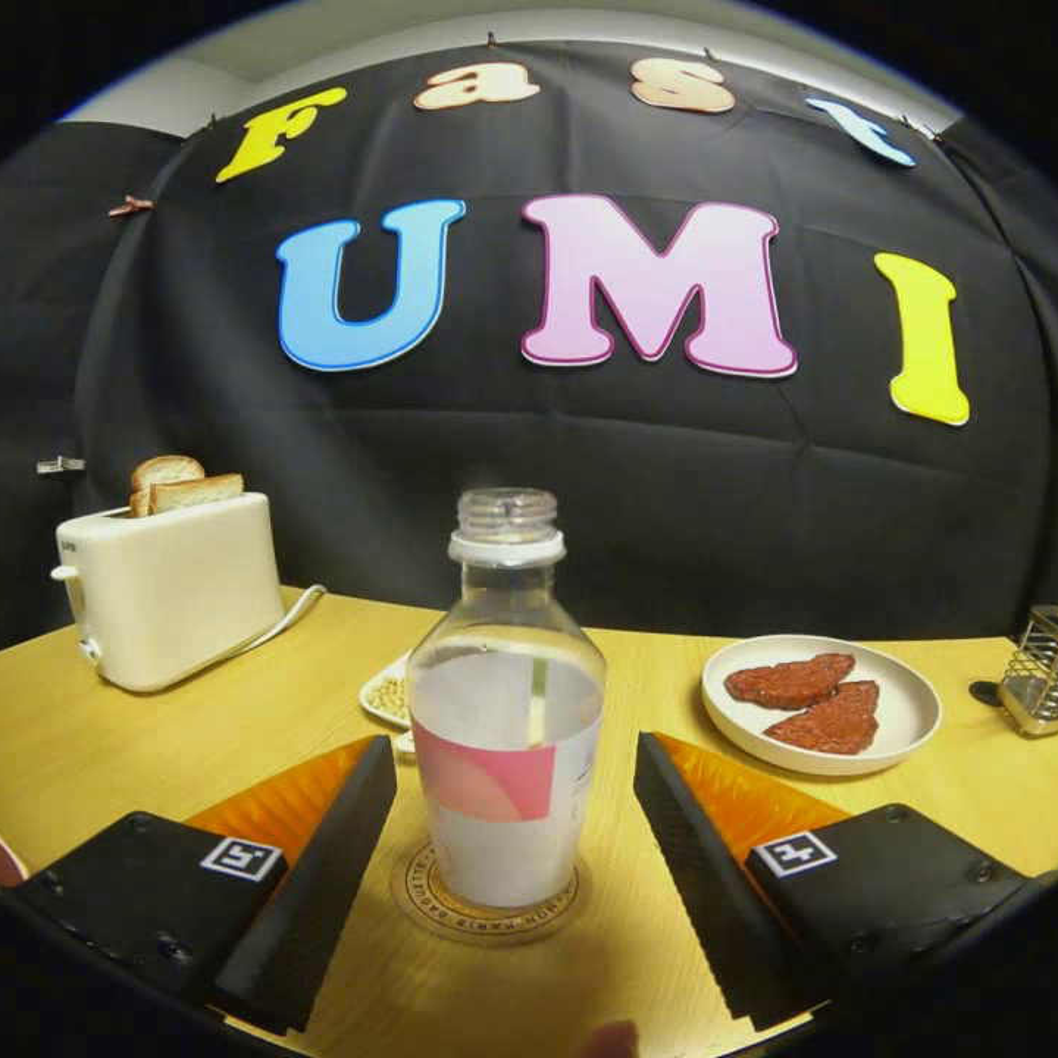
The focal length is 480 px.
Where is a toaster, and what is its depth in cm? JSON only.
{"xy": [172, 587], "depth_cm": 33.1}
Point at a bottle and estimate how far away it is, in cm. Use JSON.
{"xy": [506, 706], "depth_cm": 11.3}
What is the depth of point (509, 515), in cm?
12.1
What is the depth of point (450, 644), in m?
0.120
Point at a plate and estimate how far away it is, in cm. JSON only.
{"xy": [901, 722], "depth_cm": 25.5}
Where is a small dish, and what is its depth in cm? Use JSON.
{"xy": [385, 689], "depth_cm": 33.3}
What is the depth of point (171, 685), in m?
0.335
